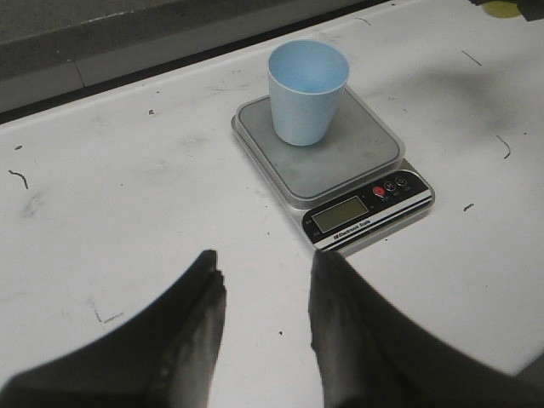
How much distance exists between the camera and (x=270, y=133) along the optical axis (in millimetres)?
440

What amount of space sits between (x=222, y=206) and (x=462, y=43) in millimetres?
442

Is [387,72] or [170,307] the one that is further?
[387,72]

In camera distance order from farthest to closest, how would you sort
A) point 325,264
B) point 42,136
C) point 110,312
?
1. point 42,136
2. point 110,312
3. point 325,264

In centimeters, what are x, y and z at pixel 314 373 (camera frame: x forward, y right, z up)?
(34.5, 3.4, -13.6)

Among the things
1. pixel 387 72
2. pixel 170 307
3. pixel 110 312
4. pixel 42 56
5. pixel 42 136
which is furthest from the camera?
pixel 387 72

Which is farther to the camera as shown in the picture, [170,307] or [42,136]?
[42,136]

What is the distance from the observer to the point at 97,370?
0.214 ft

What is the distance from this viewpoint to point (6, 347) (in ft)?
1.137

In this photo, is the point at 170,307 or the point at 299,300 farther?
the point at 299,300

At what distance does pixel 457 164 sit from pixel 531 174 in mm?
82

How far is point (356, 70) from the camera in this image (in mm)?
563

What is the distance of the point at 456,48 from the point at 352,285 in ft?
1.999

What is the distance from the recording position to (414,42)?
23.77 inches

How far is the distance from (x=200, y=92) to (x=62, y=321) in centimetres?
30.4

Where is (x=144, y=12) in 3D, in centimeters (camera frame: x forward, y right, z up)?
(45.8, -14.2, 21.3)

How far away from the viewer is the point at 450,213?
439mm

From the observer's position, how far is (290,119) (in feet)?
1.289

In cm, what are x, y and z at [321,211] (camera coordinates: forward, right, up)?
(40.7, 4.8, -0.7)

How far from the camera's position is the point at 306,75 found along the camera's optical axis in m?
0.419

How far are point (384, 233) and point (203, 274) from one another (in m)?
0.338

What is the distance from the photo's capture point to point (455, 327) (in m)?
0.372

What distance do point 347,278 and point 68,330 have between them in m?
0.327
